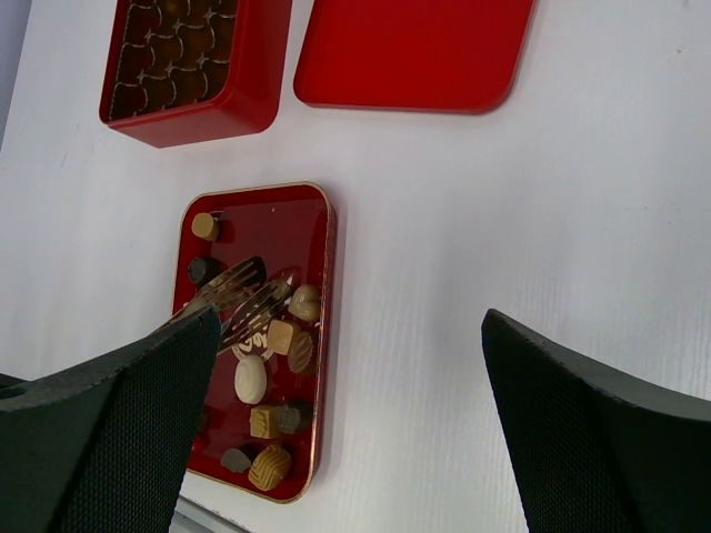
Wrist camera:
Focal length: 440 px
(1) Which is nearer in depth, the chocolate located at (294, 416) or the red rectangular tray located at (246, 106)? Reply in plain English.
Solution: Of the two, the chocolate located at (294, 416) and the red rectangular tray located at (246, 106), the one nearest the camera is the chocolate.
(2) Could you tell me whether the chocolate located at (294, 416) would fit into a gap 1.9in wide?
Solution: yes
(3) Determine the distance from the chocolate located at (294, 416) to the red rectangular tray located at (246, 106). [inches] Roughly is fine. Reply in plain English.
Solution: A string stretched from the chocolate located at (294, 416) to the red rectangular tray located at (246, 106) would measure 10in.
